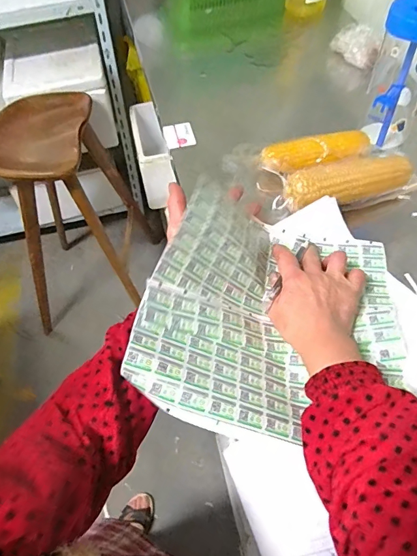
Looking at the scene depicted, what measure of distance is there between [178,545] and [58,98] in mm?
1345

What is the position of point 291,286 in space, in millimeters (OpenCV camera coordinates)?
(86, 12, 439)

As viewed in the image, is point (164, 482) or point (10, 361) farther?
point (10, 361)

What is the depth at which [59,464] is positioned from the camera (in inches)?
11.41

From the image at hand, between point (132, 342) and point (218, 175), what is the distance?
0.321m

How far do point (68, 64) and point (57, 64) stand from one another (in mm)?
33

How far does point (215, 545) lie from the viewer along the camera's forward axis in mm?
1142

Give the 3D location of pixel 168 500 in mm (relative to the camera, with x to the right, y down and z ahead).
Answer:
(-125, 674, 1182)

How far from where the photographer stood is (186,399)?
35.5cm

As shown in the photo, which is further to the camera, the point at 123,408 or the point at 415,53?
the point at 415,53

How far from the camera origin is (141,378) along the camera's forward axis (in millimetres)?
354

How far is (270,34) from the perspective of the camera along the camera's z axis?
0.900 meters

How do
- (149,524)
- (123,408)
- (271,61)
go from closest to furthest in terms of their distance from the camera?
1. (123,408)
2. (271,61)
3. (149,524)

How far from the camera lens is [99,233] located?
1244 millimetres

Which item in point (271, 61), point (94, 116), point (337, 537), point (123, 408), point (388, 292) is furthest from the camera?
point (94, 116)

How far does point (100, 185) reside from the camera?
61.88 inches

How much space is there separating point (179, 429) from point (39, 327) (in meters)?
0.659

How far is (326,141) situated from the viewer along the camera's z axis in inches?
22.89

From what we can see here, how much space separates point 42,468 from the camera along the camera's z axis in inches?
11.12

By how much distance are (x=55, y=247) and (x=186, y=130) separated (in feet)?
4.056

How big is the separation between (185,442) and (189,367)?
3.298 feet

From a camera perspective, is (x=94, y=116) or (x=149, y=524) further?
(x=94, y=116)

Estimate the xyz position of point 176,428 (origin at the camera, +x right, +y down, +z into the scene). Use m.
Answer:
(-0.107, 0.489, 1.280)
